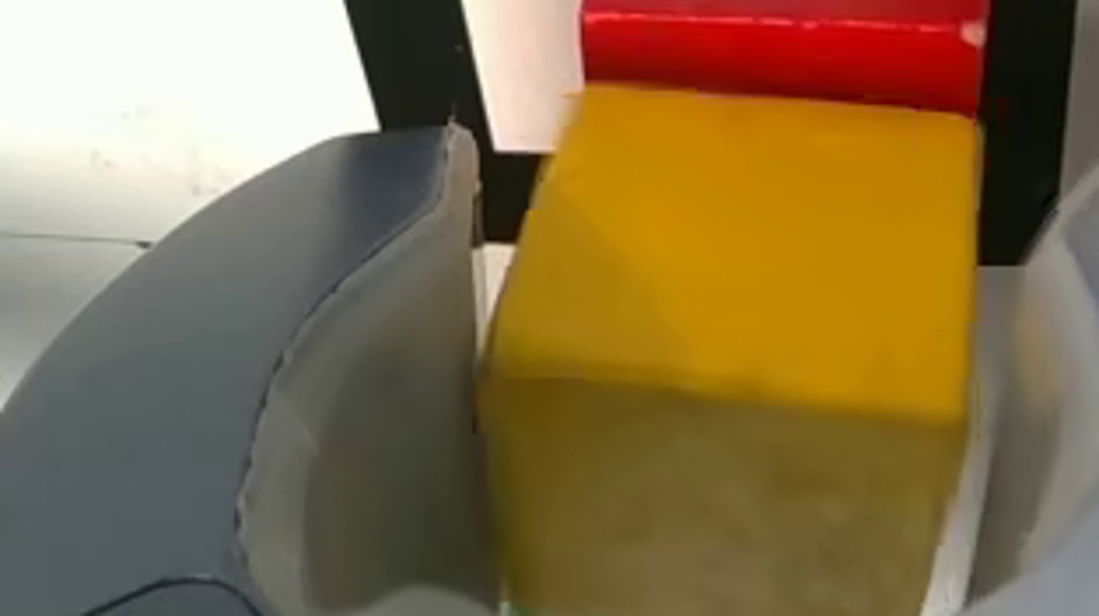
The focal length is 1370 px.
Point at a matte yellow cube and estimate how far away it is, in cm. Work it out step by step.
Pixel: (726, 386)
Edge pixels: (487, 353), (968, 396)
Size in the image = sqrt((968 - 487)**2 + (396 - 353)**2) = 483 px
Physical size ~ 3.9 cm
Distance from the camera = focal length * physical size / size in the image = 1370 * 3.9 / 483 = 11.1 cm
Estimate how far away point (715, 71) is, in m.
0.14
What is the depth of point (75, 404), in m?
0.09
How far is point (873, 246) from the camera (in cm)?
12.0
